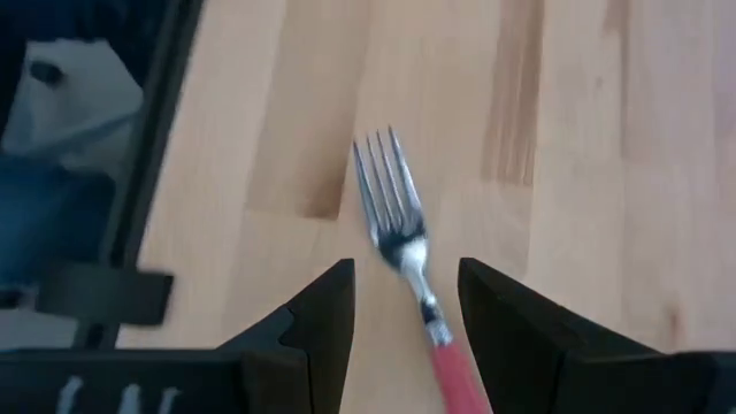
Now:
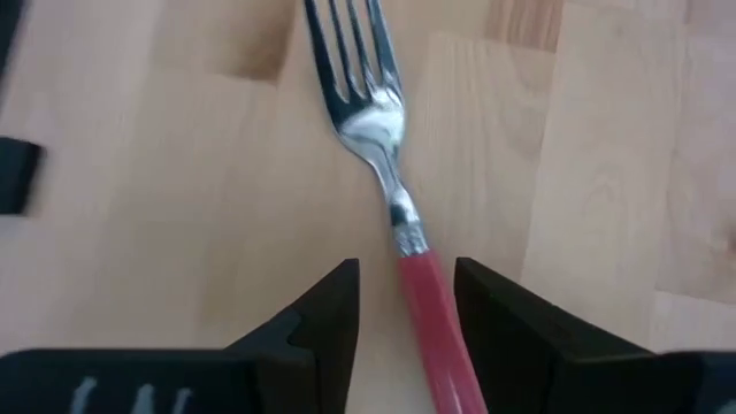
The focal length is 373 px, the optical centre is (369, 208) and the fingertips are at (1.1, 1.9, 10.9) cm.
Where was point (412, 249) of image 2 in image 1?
[440, 337]
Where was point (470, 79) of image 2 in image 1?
[473, 210]
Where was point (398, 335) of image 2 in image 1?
[432, 401]
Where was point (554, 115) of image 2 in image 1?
[534, 232]
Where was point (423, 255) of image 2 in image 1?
[449, 344]
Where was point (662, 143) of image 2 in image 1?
[614, 248]
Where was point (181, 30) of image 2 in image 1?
[266, 185]
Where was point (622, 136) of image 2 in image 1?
[585, 244]
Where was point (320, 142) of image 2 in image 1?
[367, 261]
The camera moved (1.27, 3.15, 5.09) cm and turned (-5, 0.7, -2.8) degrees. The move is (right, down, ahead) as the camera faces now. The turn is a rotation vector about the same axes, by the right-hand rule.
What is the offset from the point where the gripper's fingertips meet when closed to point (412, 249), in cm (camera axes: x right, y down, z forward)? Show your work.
In image 1: (440, 337)
Lens distortion: small
Without the rotation = (440, 337) rotated by (5, -0.7, 2.8) degrees = (428, 304)
Shift in y = 304 − 249 = 55 px
Pixels from centre = 304 − 208 = 96 px
Depth = (focal length × move down − pixels from centre × move ahead) / shift = (373 × 3.15 − 96 × 5.09) / 55 = (1174.95 − 488.64) / 55 = 686.31 / 55 = 12.5 cm
Right of the camera = (x − centre x) × depth / focal length = (412 − 369) × 12.5 / 373 = 1.4 cm
Down from the camera = (y − centre y) × depth / focal length = (249 − 208) × 12.5 / 373 = 1.4 cm
Offset = (right, down, depth) − fingertips = (1.4, 1.4, 12.5) − (1.1, 1.9, 10.9) = (0.3, -0.5, 1.6) cm
Between the fingers? no
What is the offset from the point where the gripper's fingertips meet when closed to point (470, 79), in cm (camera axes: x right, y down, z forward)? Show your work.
In image 1: (473, 210)
Lens distortion: small
Without the rotation = (473, 210) rotated by (5, -0.7, 2.8) degrees = (469, 182)
Shift in y = 182 − 79 = 103 px
Pixels from centre = 182 − 208 = -26 px
Depth = (focal length × move down − pixels from centre × move ahead) / shift = (373 × 3.15 − (-26) × 5.09) / 103 = (1174.95 − (-132.34)) / 103 = 1307.29 / 103 = 12.7 cm
Right of the camera = (x − centre x) × depth / focal length = (470 − 369) × 12.7 / 373 = 3.4 cm
Down from the camera = (y − centre y) × depth / focal length = (79 − 208) × 12.7 / 373 = -4.4 cm
Offset = (right, down, depth) − fingertips = (3.4, -4.4, 12.7) − (1.1, 1.9, 10.9) = (2.3, -6.3, 1.8) cm
Between the fingers? no
